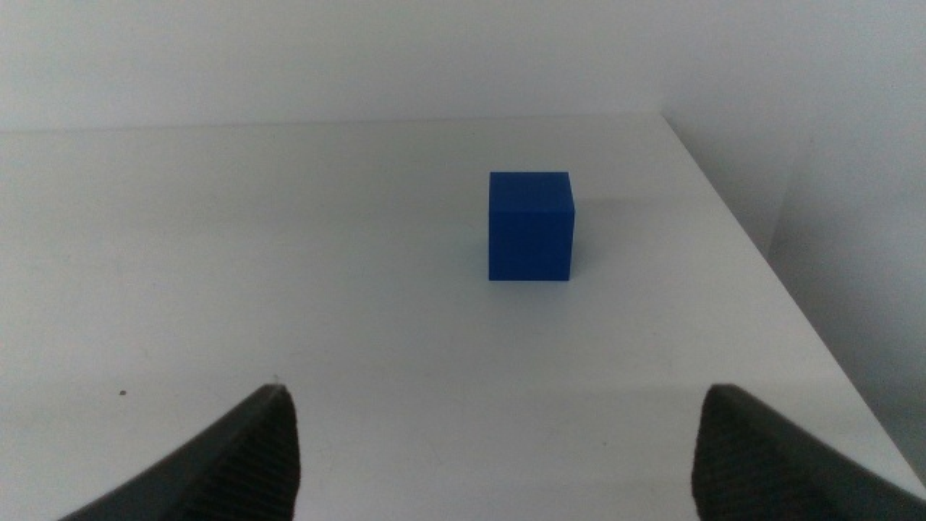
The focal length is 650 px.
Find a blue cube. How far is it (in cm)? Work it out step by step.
Position in the image: (531, 207)
Endpoints: (531, 172), (531, 280)
Size in pixels = 280 - 172 = 108 px
Real size ~ 6.5 cm
Depth = focal length * real size / size in pixels = 650 * 6.5 / 108 = 39.1 cm
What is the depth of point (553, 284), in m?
0.391
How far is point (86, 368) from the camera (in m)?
0.342
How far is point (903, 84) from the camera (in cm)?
49.1
